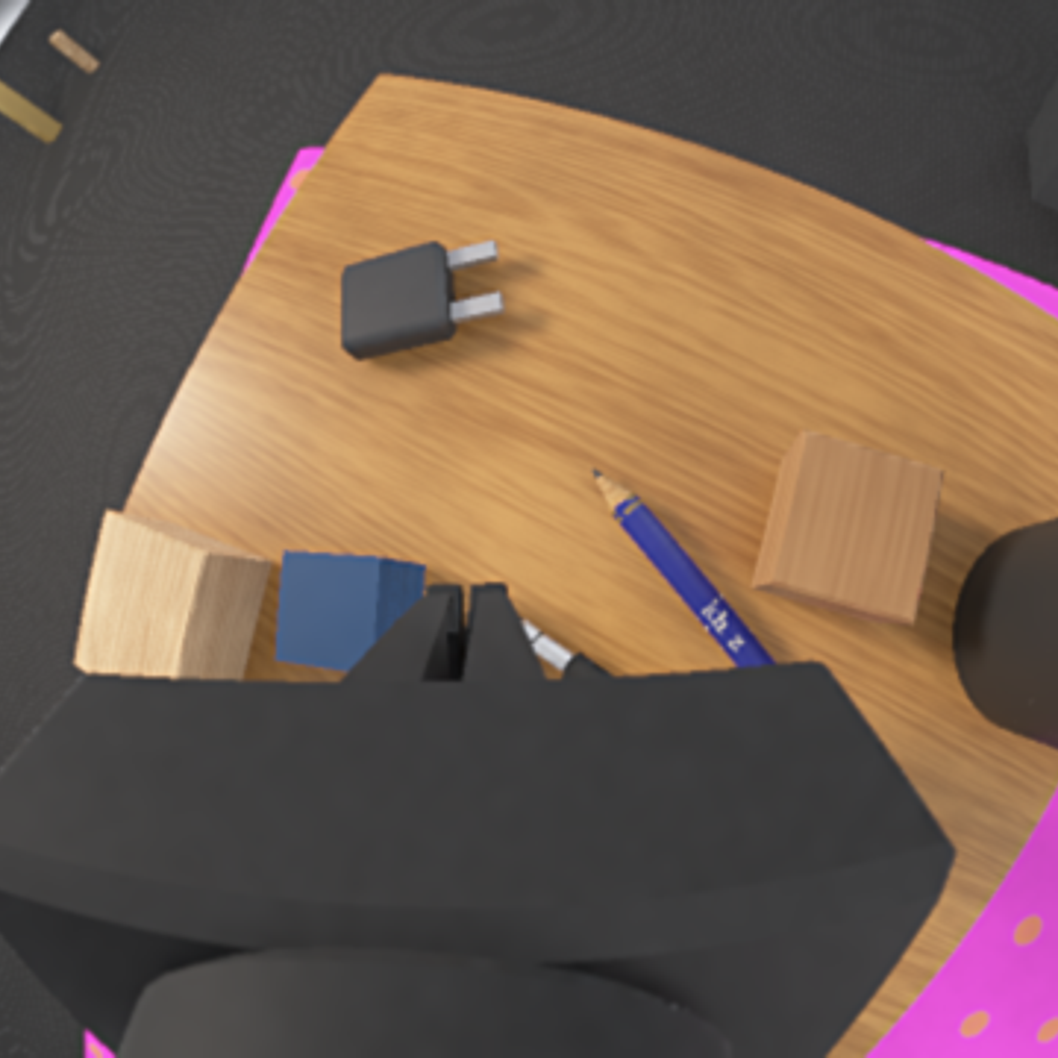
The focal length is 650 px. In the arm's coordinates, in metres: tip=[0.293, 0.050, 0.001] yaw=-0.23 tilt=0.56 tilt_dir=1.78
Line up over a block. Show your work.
Block: pixel (339, 603)
Going straight down, the gripper lands at: (532, 616)
Offset right in the image ≈ -0.050 m
Offset up in the image ≈ 0.005 m
Image right, in the arm's axes = (cos(yaw), sin(yaw)) = (cos(-0.23), sin(-0.23)) = (0.974, -0.228)
Image up, in the arm's axes = (-sin(yaw), cos(yaw)) = (0.228, 0.974)
Move = offset right · image right + offset up · image up = -0.050 · (0.974, -0.228) + 0.005 · (0.228, 0.974) = (-0.048, 0.016) m
New position = tip + move = (0.293, 0.050) + (-0.048, 0.016) = (0.245, 0.066) m
Distance to move = √((-0.048)² + 0.016²) = 0.051 m
Lined up already (within 0.02 m)? 0.051 ≥ 0.02, so no
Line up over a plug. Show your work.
Plug: pixel (409, 298)
Going straight down, the gripper lands at: (532, 616)
Offset right in the image ≈ -0.036 m
Offset up in the image ≈ 0.110 m
Image right, in the arm's axes = (cos(yaw), sin(yaw)) = (cos(-0.23), sin(-0.23)) = (0.974, -0.228)
Image up, in the arm's axes = (-sin(yaw), cos(yaw)) = (0.228, 0.974)
Move = offset right · image right + offset up · image up = -0.036 · (0.974, -0.228) + 0.110 · (0.228, 0.974) = (-0.010, 0.115) m
New position = tip + move = (0.293, 0.050) + (-0.010, 0.115) = (0.283, 0.165) m
Distance to move = √((-0.010)² + 0.115²) = 0.115 m
Lined up already (within 0.02 m)? 0.115 ≥ 0.02, so no
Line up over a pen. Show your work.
Pen: pixel (683, 574)
Going straight down, the gripper lands at: (532, 616)
Offset right in the image ≈ 0.048 m
Offset up in the image ≈ 0.010 m
Image right, in the arm's axes = (cos(yaw), sin(yaw)) = (cos(-0.23), sin(-0.23)) = (0.974, -0.228)
Image up, in the arm's axes = (-sin(yaw), cos(yaw)) = (0.228, 0.974)
Move = offset right · image right + offset up · image up = 0.048 · (0.974, -0.228) + 0.010 · (0.228, 0.974) = (0.049, -0.001) m
New position = tip + move = (0.293, 0.050) + (0.049, -0.001) = (0.342, 0.049) m
Distance to move = √(0.049² + (-0.001)²) = 0.049 m
Lined up already (within 0.02 m)? 0.049 ≥ 0.02, so no
